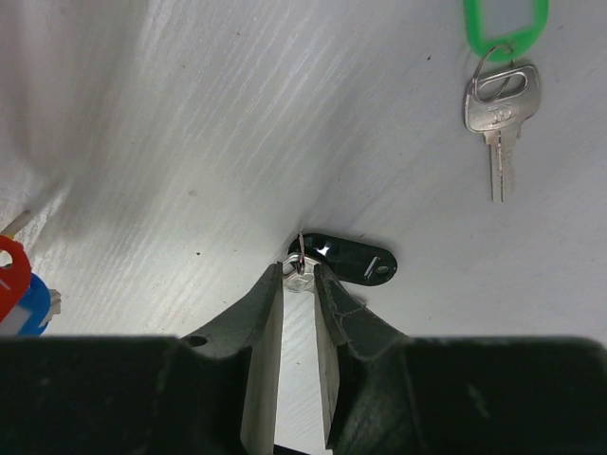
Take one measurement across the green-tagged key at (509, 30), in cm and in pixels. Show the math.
Physical span ~ 2.3 cm
Endpoints: (467, 30), (542, 30)
Span in pixels = 542 - 467 = 75 px
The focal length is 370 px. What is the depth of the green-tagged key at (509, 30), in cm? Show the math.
Distance = focal length * physical span / span in pixels = 370 * 2.3 / 75 = 11.3 cm
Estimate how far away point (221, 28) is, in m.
0.11
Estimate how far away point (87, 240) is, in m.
0.15
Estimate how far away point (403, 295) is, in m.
0.18
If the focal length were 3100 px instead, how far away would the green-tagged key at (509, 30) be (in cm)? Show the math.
Distance = focal length * physical span / span in pixels = 3100 * 2.3 / 75 = 95.1 cm
